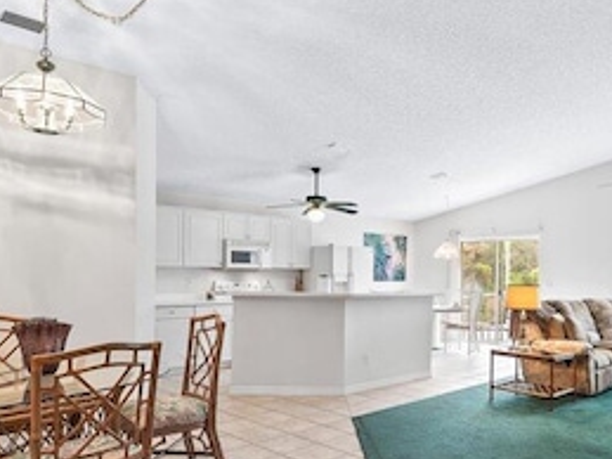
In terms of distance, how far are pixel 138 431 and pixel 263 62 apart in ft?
9.71

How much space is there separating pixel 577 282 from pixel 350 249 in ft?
11.8

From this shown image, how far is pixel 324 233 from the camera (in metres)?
9.25

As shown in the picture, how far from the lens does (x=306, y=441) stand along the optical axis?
3927 mm

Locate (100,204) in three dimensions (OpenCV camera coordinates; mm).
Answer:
(-1439, -149, 4372)

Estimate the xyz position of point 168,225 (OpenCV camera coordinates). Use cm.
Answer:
(-166, 1, 752)

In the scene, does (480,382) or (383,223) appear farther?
(383,223)

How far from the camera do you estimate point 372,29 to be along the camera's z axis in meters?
4.01

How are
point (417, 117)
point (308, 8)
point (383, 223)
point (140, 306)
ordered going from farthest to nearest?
point (383, 223) > point (417, 117) > point (140, 306) > point (308, 8)

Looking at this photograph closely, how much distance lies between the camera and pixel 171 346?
690cm

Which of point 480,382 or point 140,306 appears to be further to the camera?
point 480,382

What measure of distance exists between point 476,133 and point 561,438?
11.5 ft

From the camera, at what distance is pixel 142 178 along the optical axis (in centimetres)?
478

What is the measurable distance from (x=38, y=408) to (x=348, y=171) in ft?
18.0

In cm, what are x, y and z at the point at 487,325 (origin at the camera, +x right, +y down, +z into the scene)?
(309, 161, 870)

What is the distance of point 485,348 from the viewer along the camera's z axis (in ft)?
27.4

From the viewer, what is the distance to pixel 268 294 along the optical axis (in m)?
5.45

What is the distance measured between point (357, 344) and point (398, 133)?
2269mm

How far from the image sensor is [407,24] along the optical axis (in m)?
3.95

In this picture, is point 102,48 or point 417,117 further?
point 417,117

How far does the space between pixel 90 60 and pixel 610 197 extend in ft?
22.4

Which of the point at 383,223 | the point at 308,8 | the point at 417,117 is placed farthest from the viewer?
the point at 383,223

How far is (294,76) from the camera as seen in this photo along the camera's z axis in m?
4.67
